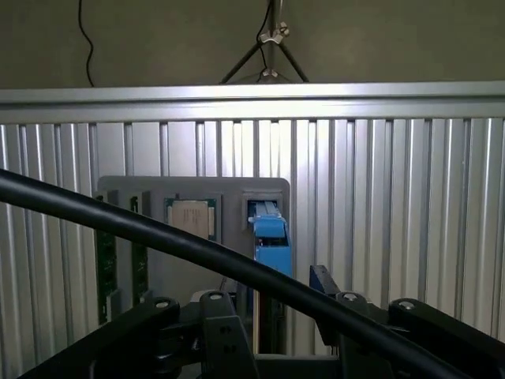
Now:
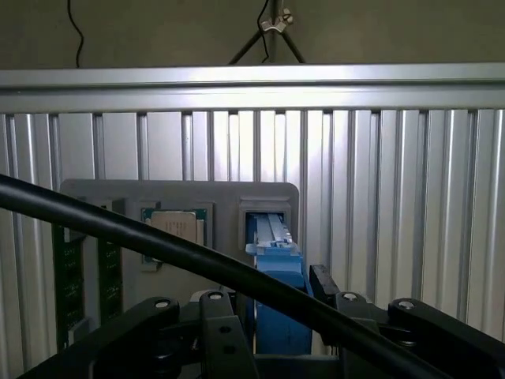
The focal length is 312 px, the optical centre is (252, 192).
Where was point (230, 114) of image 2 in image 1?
[234, 123]
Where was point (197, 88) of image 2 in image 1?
[208, 102]
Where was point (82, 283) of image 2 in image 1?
[115, 260]
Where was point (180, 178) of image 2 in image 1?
[194, 175]
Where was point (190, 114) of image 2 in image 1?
[202, 123]
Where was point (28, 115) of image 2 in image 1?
[71, 125]
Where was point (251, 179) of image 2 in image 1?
[251, 175]
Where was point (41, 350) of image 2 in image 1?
[81, 315]
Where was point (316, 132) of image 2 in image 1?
[303, 137]
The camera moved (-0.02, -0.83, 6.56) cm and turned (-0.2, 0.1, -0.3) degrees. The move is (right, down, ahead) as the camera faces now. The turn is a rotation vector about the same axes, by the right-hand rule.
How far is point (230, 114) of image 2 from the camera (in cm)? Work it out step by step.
Same point in image 1: (234, 123)
Lens distortion: small
Corrected for the turn = (234, 123) rotated by (0.2, -0.1, 0.3) degrees = (234, 122)
Parallax in y = 122 - 114 = 8 px, too small to triangulate
Depth by eye ≈ 26.8 cm
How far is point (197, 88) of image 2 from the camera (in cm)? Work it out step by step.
Same point in image 1: (208, 102)
Lens distortion: small
Corrected for the turn = (208, 102) rotated by (0.2, -0.1, 0.3) degrees = (208, 101)
Parallax in y = 101 - 88 = 13 px
Pixels from centre = 101 - 192 = -91 px
Depth = (focal length · move down - pixels from centre · move ahead) / parallax = (312 · (-0.83) - (-91) · 6.56) / 13 = (-258.96 - (-596.96)) / 13 = 338 / 13 = 26.0 cm
